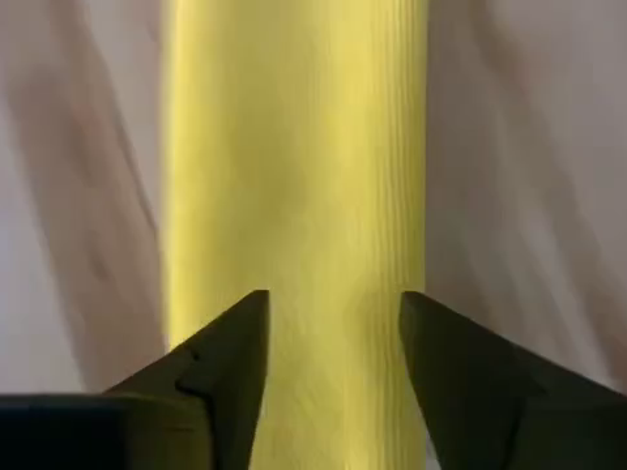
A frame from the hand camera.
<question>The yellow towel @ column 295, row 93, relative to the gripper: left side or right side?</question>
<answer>left</answer>
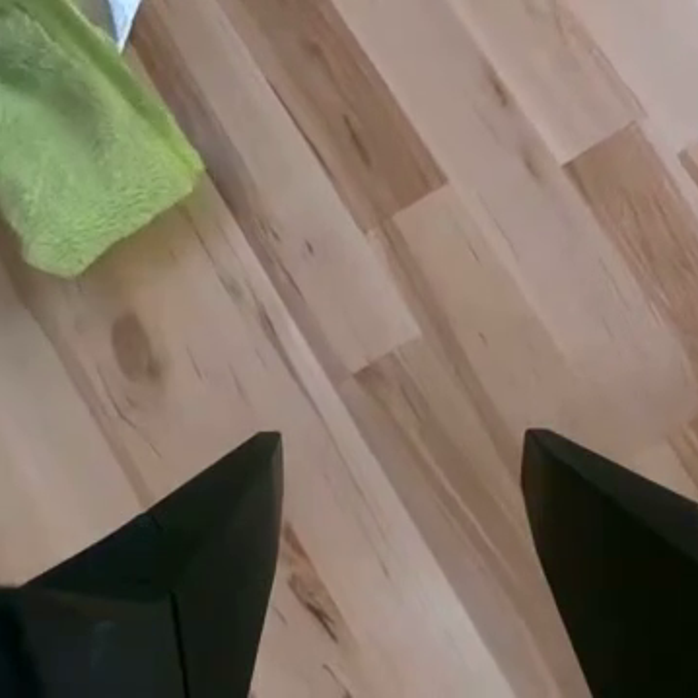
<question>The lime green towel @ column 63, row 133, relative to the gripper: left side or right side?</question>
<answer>left</answer>
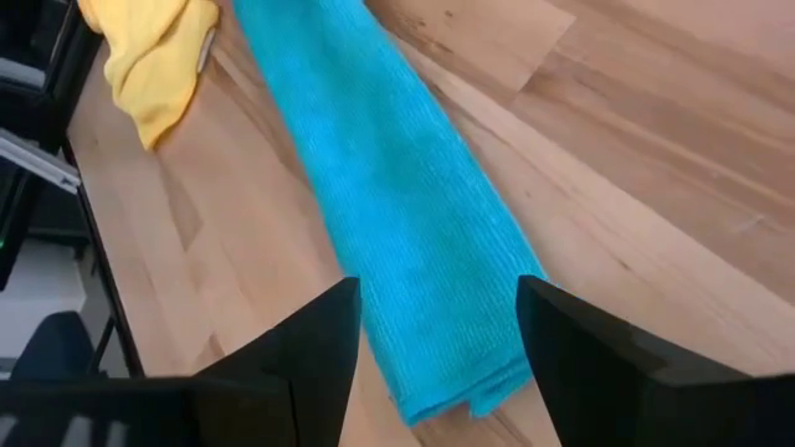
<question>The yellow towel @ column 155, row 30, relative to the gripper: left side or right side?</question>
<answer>left</answer>
